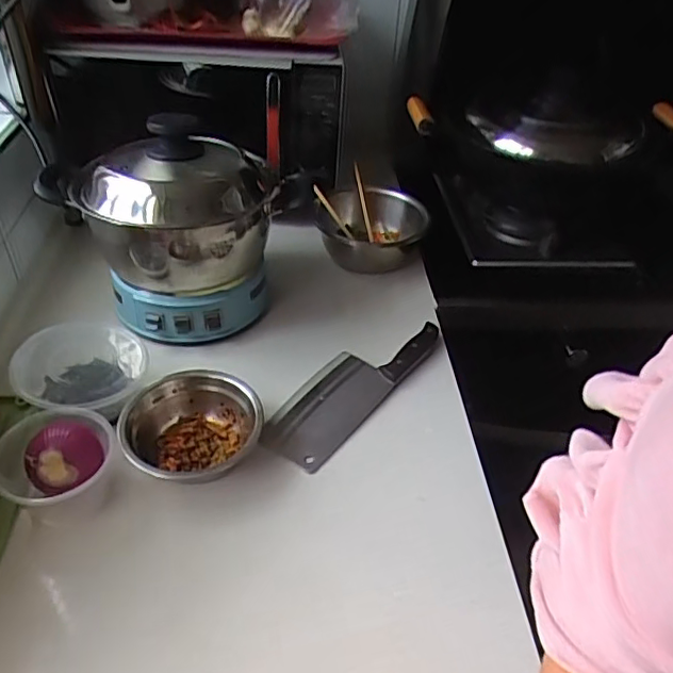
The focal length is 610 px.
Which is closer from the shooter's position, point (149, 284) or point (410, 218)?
point (149, 284)

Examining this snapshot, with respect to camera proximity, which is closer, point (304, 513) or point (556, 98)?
point (304, 513)

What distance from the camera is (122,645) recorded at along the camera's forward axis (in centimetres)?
54.1

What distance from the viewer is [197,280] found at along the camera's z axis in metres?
0.760

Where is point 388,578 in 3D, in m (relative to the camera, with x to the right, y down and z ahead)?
(0.050, 0.236, 0.591)

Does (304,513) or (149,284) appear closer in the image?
(304,513)

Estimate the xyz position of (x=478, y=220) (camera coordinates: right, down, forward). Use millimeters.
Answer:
(270, -220, 1152)

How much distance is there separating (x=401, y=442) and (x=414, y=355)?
0.141 m

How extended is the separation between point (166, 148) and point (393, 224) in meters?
0.450

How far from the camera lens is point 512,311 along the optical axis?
95.6 centimetres

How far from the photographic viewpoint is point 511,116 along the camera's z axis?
1086mm

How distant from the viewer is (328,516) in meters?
0.643

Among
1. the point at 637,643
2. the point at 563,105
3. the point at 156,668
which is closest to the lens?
the point at 637,643

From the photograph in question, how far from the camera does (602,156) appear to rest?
1.007 metres

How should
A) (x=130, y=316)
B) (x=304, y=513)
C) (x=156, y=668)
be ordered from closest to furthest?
1. (x=156, y=668)
2. (x=304, y=513)
3. (x=130, y=316)

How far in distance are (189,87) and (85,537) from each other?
0.731m

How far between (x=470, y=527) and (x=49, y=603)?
41.3cm

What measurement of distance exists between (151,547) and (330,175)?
688mm

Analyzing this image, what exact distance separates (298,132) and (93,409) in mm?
569

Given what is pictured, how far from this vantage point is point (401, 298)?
0.974m

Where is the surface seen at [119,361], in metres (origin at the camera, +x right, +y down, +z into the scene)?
(-0.272, 0.031, 0.760)

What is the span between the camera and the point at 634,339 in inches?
38.60

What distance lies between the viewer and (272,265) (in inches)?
34.49
